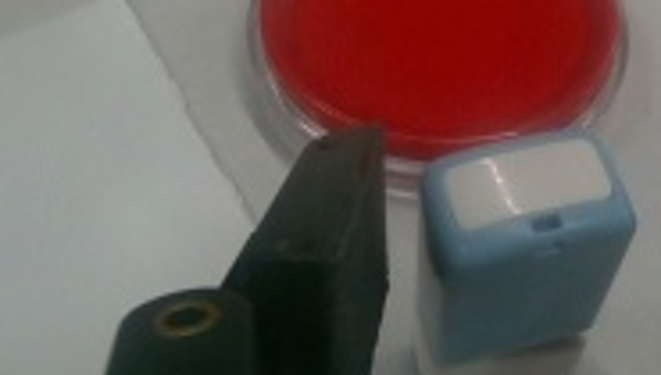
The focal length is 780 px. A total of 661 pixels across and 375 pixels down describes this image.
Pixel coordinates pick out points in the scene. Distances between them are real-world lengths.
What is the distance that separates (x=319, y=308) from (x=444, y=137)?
0.079 metres

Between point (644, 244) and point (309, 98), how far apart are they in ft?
0.233

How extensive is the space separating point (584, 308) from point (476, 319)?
0.014 metres

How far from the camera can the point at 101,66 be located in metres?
0.178

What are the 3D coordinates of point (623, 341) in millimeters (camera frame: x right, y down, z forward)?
(52, 28, 134)

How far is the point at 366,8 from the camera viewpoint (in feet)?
0.539

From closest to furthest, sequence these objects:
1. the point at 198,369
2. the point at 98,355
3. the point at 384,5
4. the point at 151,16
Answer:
the point at 198,369 → the point at 98,355 → the point at 384,5 → the point at 151,16

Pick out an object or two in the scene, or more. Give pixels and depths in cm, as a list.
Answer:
- round red dish (441, 37): 15.9 cm
- small blue-and-white stamp (523, 266): 8.5 cm

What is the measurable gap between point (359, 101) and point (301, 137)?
0.69 inches

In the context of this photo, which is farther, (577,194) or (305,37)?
(305,37)

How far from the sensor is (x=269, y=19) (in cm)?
16.4

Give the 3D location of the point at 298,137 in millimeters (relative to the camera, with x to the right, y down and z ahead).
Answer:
(-6, -10, 163)

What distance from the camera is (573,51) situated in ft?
0.502

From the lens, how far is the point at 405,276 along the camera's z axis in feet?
0.474

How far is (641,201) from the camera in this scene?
0.485 ft

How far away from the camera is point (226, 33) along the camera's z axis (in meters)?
0.181

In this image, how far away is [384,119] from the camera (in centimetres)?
14.9

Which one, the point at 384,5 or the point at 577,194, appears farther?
the point at 384,5
